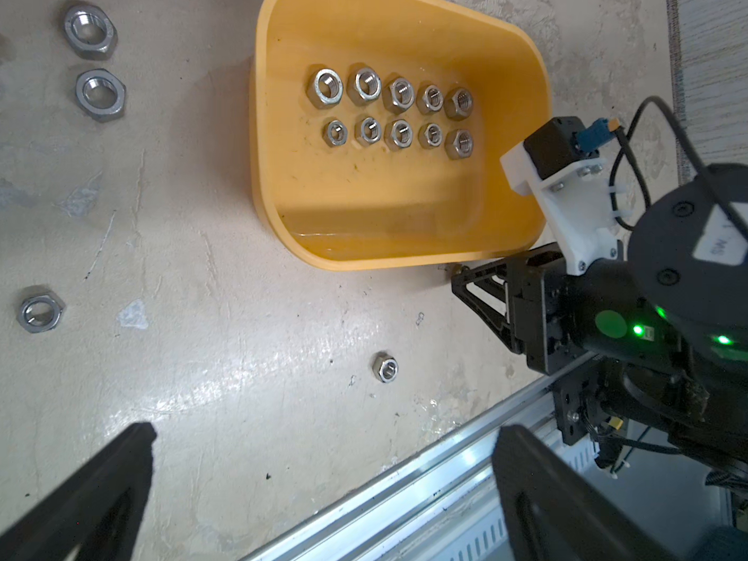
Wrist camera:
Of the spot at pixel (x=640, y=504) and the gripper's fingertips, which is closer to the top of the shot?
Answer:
The gripper's fingertips
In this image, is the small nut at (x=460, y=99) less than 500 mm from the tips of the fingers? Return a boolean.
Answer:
True
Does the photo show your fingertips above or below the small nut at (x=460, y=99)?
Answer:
Below
